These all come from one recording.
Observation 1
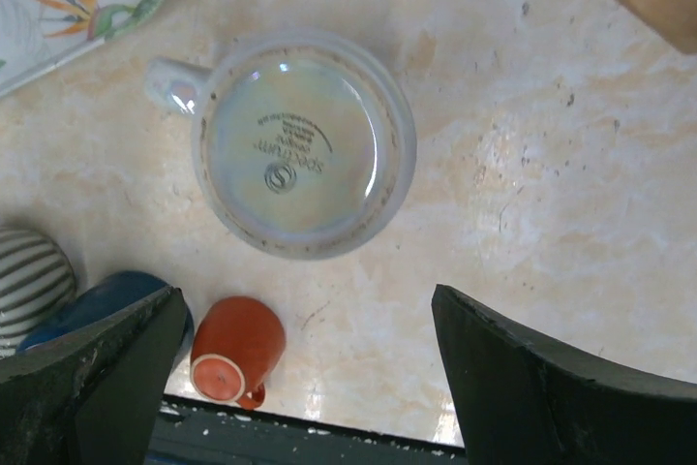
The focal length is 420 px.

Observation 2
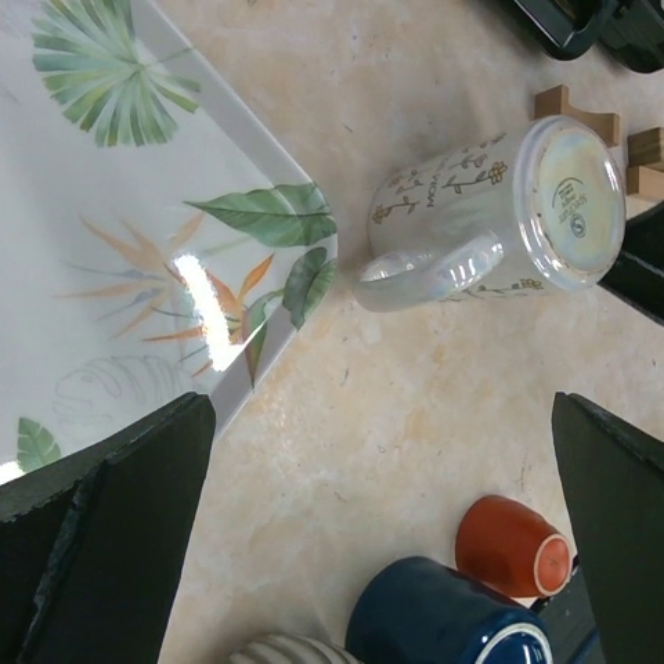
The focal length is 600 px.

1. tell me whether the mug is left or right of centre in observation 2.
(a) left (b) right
b
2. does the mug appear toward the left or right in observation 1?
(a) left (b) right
a
